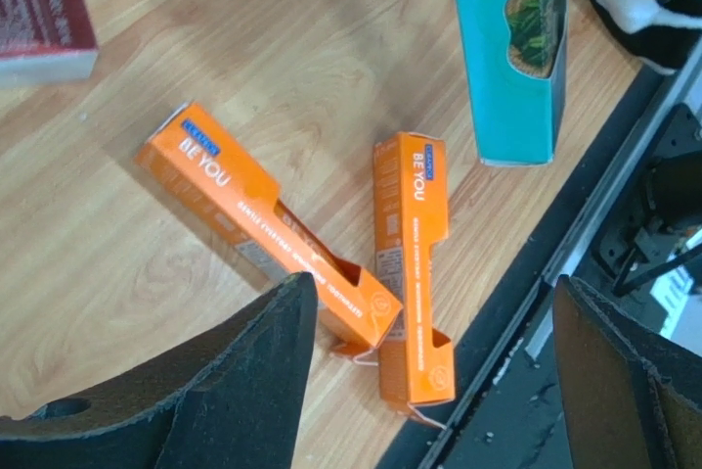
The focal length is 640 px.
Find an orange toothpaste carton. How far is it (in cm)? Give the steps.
Position in the image: (413, 190)
Endpoints: (408, 133), (418, 419)
Apparent size = sqrt((418 - 408)**2 + (419 - 133)**2) = 286 px
Physical size ~ 17.9 cm
Distance from the camera = focal length * physical size / apparent size = 640 * 17.9 / 286 = 40.1 cm
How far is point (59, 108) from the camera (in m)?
0.313
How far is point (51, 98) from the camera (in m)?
0.311
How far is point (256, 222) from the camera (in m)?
0.322
